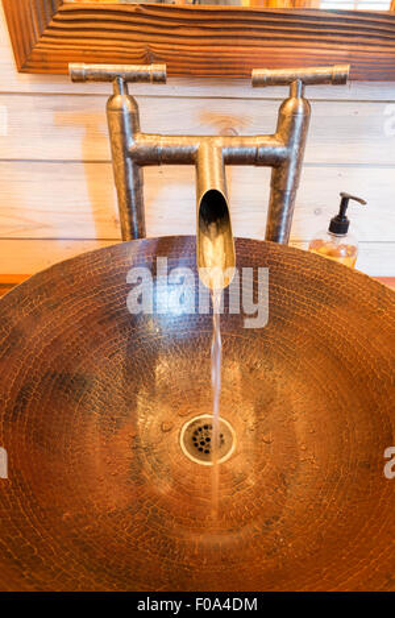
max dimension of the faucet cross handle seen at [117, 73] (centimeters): 10.4
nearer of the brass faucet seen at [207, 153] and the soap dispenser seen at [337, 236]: brass faucet
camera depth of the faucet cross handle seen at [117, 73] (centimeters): 60.3
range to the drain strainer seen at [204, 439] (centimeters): 60.5
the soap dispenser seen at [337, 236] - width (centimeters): 5.9
